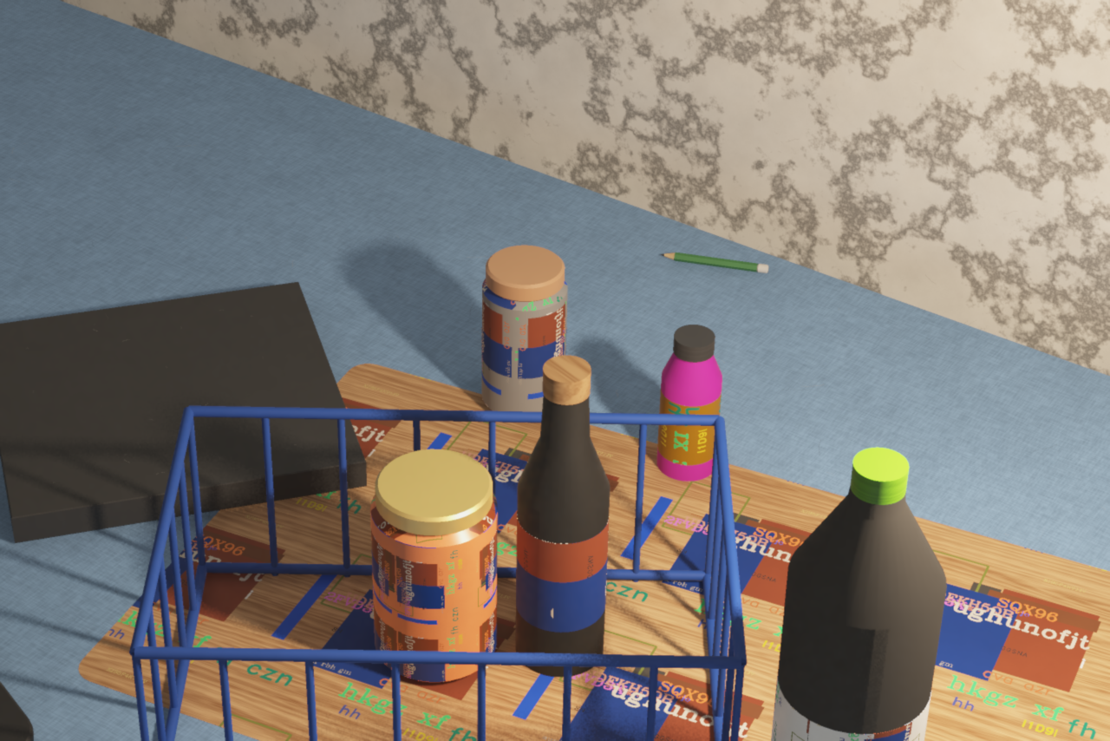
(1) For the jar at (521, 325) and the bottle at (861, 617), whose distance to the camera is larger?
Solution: the jar
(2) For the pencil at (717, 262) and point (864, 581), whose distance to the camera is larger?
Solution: the pencil at (717, 262)
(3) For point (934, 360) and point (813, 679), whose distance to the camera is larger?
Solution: point (934, 360)
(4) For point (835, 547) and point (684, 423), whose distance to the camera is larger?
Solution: point (684, 423)
